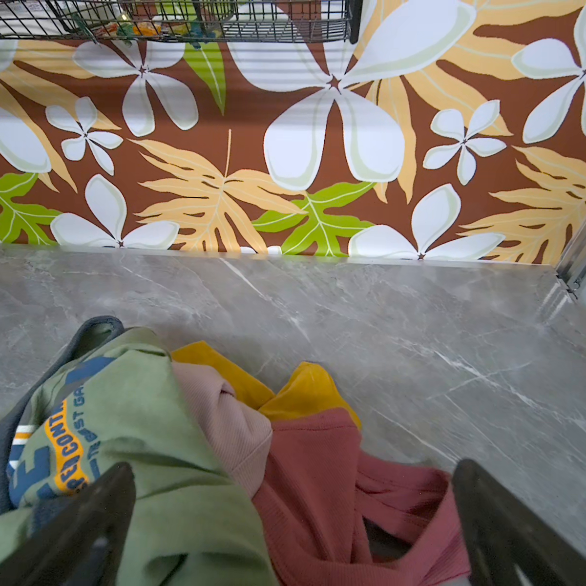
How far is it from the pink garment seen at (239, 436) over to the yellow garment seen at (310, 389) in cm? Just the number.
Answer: 12.6
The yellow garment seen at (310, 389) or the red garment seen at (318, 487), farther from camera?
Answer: yellow garment
